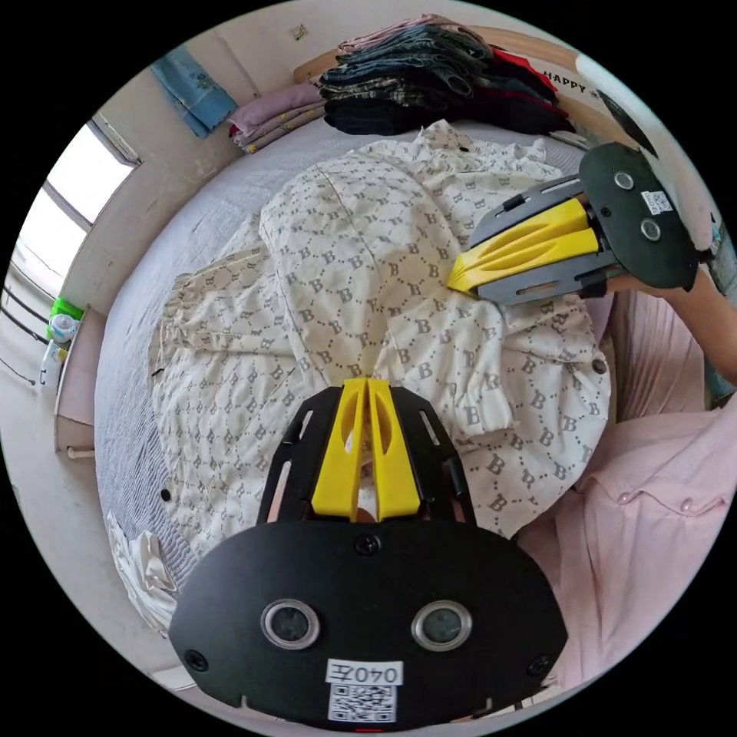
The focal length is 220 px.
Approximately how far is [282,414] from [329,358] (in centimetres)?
6.7

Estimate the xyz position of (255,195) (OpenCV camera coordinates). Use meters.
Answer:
(-0.324, -0.492, 0.417)

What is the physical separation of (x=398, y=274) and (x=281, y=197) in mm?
248

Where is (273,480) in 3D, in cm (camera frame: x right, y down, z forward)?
(-3.6, 3.8, 6.7)

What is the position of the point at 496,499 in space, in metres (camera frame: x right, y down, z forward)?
(0.090, 0.091, 0.129)

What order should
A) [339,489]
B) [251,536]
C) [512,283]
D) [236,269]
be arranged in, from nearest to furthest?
[251,536] → [339,489] → [512,283] → [236,269]

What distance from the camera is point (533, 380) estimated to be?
14.3 cm

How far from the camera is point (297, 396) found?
0.180 metres

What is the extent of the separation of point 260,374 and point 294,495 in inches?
6.31

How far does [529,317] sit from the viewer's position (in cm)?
13.2

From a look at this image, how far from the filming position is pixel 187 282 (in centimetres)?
22.5

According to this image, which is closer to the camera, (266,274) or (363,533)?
(363,533)

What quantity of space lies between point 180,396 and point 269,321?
0.599ft

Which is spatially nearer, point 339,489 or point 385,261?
point 339,489

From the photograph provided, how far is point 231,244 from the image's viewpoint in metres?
0.326

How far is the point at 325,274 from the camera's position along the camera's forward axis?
178 millimetres

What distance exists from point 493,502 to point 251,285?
0.328 metres

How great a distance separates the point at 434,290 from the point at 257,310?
0.591 feet

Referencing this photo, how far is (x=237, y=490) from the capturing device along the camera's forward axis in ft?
0.545

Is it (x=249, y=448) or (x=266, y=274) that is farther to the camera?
(x=266, y=274)

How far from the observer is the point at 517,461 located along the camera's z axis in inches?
5.23

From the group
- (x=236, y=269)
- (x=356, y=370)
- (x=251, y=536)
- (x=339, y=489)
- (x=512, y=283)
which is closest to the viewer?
(x=251, y=536)

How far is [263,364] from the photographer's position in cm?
19.6
